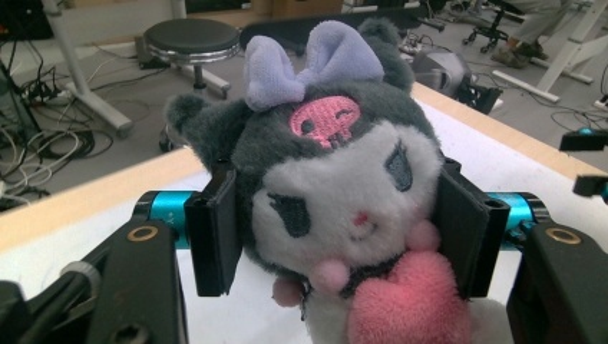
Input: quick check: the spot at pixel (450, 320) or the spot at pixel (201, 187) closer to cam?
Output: the spot at pixel (450, 320)
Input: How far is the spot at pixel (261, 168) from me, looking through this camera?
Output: approx. 9.0 centimeters
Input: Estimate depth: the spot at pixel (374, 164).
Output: approx. 8.3 centimeters
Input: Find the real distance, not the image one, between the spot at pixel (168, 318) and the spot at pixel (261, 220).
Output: approx. 4.3 centimeters
